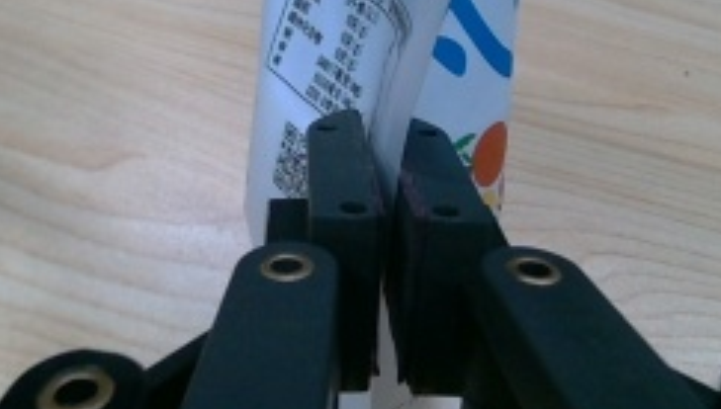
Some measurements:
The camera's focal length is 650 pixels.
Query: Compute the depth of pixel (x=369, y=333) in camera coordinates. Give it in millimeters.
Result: 81 mm
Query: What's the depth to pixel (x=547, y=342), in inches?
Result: 2.5 in
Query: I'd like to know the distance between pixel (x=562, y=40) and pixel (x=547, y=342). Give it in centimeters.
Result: 21.8 cm
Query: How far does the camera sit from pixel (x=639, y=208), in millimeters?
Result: 213 mm
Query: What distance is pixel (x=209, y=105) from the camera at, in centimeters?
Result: 23.2 cm
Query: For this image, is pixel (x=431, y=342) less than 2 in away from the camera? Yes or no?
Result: no
